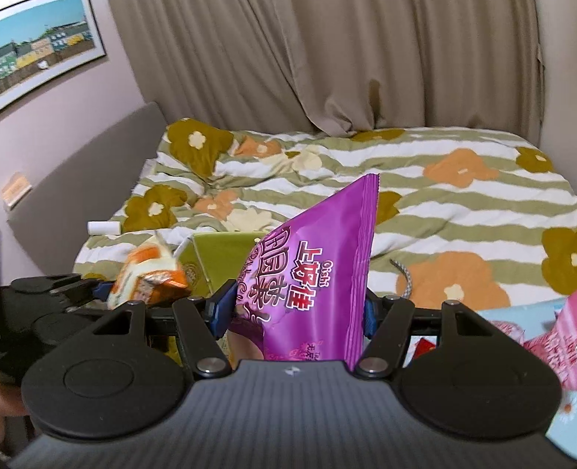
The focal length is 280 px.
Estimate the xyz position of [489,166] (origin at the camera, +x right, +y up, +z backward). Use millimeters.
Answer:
(720, 234, -769)

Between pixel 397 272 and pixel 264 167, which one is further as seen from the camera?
pixel 264 167

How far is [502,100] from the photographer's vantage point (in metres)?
0.906

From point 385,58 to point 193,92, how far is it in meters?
1.014

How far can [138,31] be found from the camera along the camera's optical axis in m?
1.055

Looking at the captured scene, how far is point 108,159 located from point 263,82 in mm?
856

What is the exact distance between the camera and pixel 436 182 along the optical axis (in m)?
0.805

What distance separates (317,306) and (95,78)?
160.9 centimetres

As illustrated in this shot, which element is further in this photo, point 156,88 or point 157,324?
point 156,88

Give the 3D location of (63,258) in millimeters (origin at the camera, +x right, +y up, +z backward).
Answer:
(-940, -114, -867)

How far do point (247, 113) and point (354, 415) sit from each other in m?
1.541

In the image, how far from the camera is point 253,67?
1173mm

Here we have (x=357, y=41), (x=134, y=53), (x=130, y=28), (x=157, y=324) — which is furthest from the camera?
(x=134, y=53)

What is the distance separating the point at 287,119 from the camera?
4.487 ft

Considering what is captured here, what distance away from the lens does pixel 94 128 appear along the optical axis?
1.074m

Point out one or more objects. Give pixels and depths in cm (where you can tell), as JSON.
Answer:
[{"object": "white roll", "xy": [103, 227], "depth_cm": 86.3}, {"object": "green box", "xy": [217, 259], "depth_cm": 40.1}, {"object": "purple Oishi chip bag", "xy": [321, 273], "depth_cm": 11.2}, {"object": "braided cable", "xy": [408, 284]}]

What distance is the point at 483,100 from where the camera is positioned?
946mm

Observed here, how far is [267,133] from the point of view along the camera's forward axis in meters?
1.459
